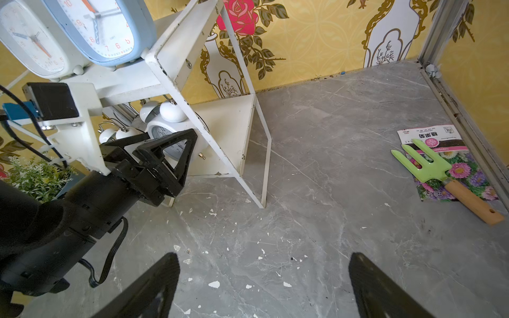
Prompt: Along the gripper's pointing direction, how far is the fingertip plane from the light blue rounded-square clock at (110, 28)?
Response: approximately 7.1 inches

Prompt: Which direction and how far sideways to align the fingertips with the light blue rounded-square clock at (110, 28)?
Response: left 6.8 inches

